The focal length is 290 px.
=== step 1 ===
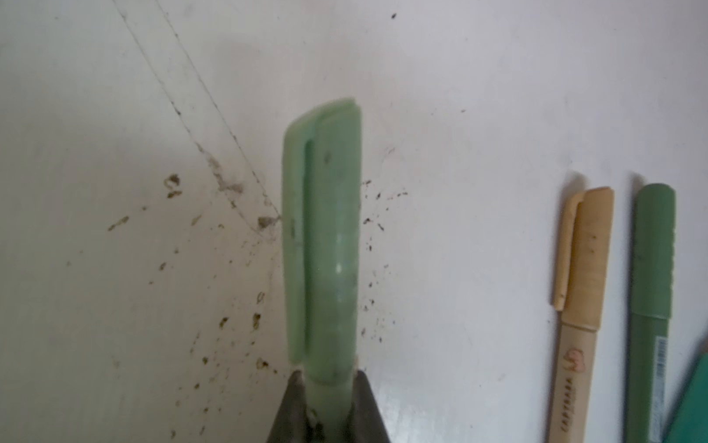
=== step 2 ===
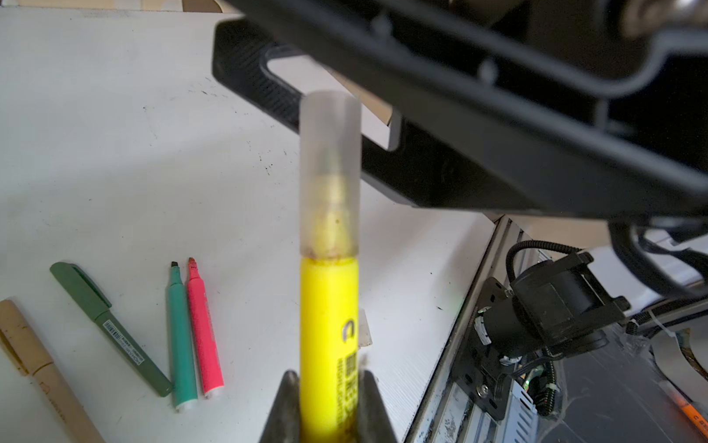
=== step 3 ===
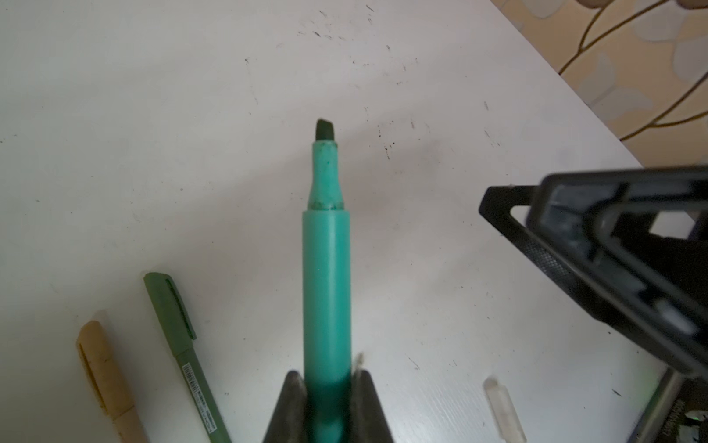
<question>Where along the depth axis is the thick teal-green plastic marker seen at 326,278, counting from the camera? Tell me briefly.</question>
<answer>Depth: 94 millimeters.</answer>
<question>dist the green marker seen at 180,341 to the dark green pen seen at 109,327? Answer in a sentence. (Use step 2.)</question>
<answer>The distance is about 53 millimeters.</answer>
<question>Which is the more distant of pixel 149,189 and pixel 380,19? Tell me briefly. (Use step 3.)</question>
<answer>Probably pixel 380,19.</answer>
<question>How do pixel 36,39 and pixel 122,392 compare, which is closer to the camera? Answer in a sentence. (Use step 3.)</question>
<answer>Pixel 122,392 is closer to the camera.</answer>
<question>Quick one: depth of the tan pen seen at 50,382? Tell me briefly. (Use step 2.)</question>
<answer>About 182 millimeters.</answer>
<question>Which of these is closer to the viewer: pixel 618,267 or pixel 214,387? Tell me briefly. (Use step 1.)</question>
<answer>Going with pixel 214,387.</answer>
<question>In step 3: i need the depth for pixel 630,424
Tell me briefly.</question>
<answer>Depth: 281 millimeters.</answer>
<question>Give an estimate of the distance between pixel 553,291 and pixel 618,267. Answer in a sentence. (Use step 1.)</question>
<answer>I'd say 42 millimeters.</answer>
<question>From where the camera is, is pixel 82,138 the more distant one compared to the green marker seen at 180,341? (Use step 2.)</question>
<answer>Yes</answer>
